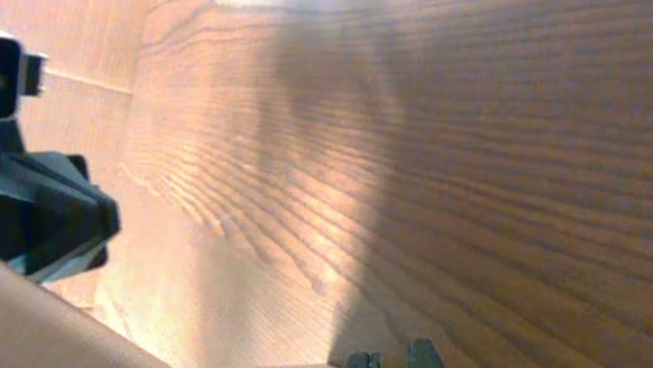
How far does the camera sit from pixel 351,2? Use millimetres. about 352mm
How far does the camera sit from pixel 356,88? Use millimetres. about 331mm
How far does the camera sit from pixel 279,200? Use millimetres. about 397mm
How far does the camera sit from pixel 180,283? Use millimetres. about 561mm
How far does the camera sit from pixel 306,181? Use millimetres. about 369mm
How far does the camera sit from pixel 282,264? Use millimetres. about 380mm
